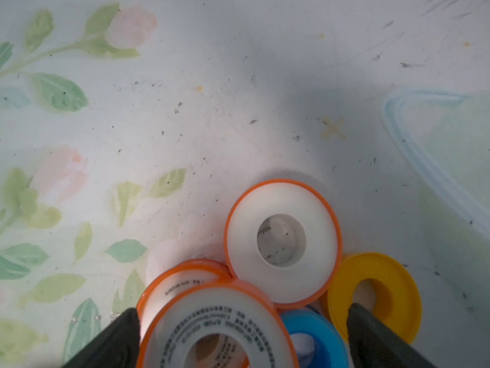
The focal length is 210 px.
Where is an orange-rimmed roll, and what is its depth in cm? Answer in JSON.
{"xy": [283, 243], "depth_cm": 15.4}
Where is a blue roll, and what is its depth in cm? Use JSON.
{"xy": [329, 362], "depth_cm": 12.1}
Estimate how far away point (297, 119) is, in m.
0.17
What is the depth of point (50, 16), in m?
0.19
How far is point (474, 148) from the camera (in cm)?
16.8
